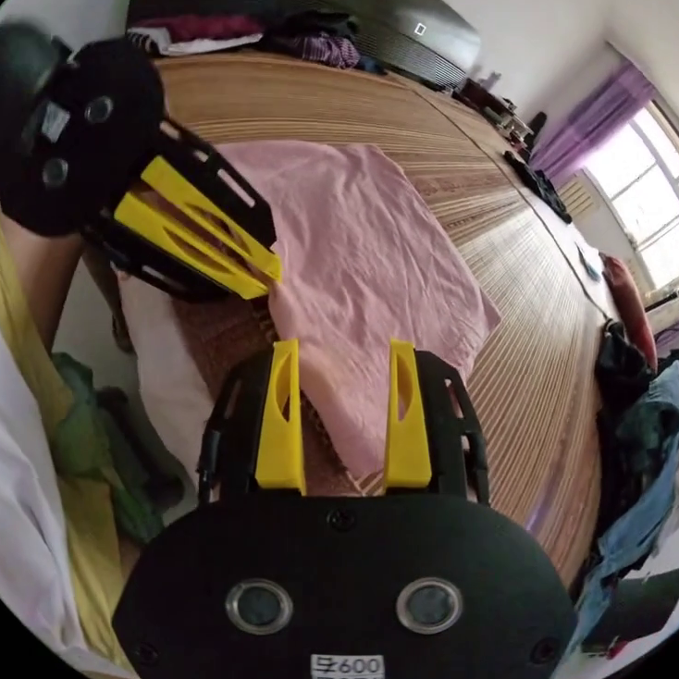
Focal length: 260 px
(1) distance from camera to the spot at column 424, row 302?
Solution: Estimated at 372 mm.
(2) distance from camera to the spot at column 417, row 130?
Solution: Estimated at 709 mm.
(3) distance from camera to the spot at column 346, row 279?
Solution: Estimated at 329 mm.
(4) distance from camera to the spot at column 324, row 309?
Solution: Estimated at 305 mm.
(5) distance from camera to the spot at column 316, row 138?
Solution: Estimated at 464 mm.
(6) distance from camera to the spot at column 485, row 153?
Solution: Estimated at 956 mm.
